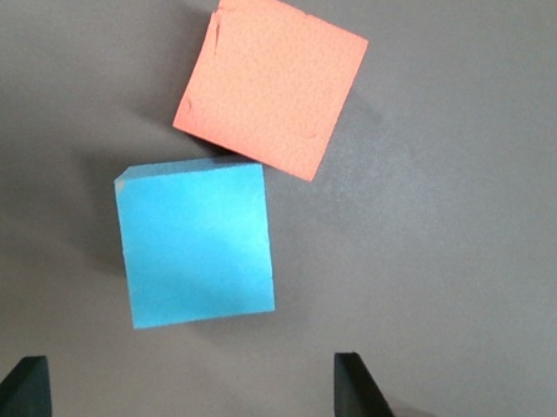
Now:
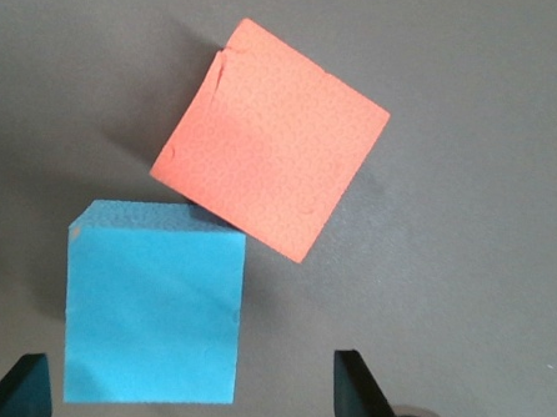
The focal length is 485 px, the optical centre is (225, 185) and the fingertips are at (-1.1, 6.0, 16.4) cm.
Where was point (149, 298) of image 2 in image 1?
[190, 231]
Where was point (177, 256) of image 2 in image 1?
[208, 192]
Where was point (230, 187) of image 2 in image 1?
[242, 126]
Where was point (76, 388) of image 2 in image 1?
[144, 315]
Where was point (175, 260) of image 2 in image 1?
[206, 195]
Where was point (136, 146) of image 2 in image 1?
[157, 114]
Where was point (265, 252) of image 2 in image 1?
[282, 181]
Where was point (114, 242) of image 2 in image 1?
[153, 188]
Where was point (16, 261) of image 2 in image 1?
[71, 230]
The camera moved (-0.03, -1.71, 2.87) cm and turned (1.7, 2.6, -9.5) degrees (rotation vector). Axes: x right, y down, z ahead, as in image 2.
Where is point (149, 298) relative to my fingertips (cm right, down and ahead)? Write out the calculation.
In image 1: (190, 231)
Lens distortion: small
Corrected for the turn = (190, 231) rotated by (-1.7, -2.6, 9.5) degrees = (159, 237)
Shift in y = 237 - 298 = -61 px
Pixels from centre = 237 - 185 = 52 px
Depth = (focal length × move down - pixels from centre × move ahead) / shift = (485 × (-1.71) - 52 × 2.87) / (-61) = (-829.35 - 149.24) / (-61) = -978.59 / (-61) = 16.0 cm
Right of the camera = (x - centre x) × depth / focal length = (149 - 225) × 16.0 / 485 = -2.5 cm
Down from the camera = (y - centre y) × depth / focal length = (298 - 185) × 16.0 / 485 = 3.7 cm
Offset = (right, down, depth) - fingertips = (-2.5, 3.7, 16.0) - (-1.1, 6.0, 16.4) = (-1.4, -2.3, -0.4) cm
If I closed now, would that point be between the fingertips? no
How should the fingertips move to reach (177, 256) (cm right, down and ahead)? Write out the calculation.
In image 1: (208, 192)
Lens distortion: small
Corrected for the turn = (208, 192) rotated by (-1.7, -2.6, 9.5) degrees = (184, 202)
Shift in y = 202 - 256 = -54 px
Pixels from centre = 202 - 185 = 17 px
Depth = (focal length × move down - pixels from centre × move ahead) / shift = (485 × (-1.71) - 17 × 2.87) / (-54) = (-829.35 - 48.79) / (-54) = -878.14 / (-54) = 16.3 cm
Right of the camera = (x - centre x) × depth / focal length = (177 - 225) × 16.3 / 485 = -1.6 cm
Down from the camera = (y - centre y) × depth / focal length = (256 - 185) × 16.3 / 485 = 2.4 cm
Offset = (right, down, depth) - fingertips = (-1.6, 2.4, 16.3) - (-1.1, 6.0, 16.4) = (-0.5, -3.6, -0.1) cm
If I closed now, would that point be between the fingertips? no
